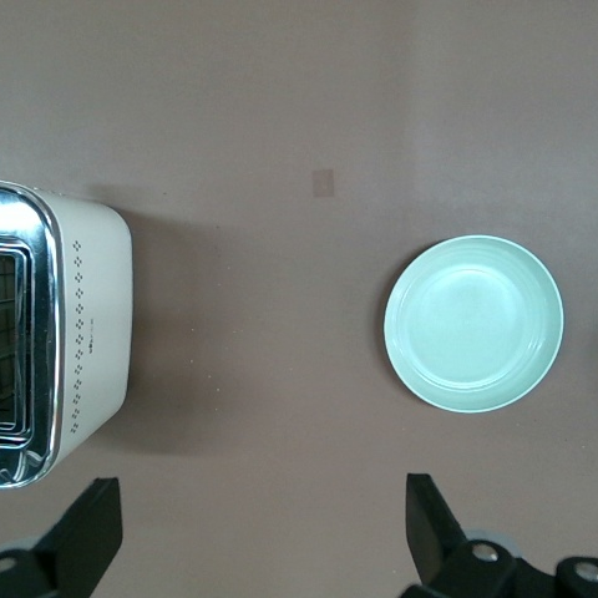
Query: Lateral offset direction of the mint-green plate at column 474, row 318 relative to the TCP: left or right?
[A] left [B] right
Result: [B]
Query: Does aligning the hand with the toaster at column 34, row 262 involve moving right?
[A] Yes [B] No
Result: [B]
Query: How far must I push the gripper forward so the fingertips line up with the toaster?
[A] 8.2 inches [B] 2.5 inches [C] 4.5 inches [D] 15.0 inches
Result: [A]
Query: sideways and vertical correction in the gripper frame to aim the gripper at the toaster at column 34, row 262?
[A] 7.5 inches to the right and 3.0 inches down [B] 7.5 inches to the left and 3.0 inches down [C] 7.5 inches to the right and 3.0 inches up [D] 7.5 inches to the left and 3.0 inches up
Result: [D]
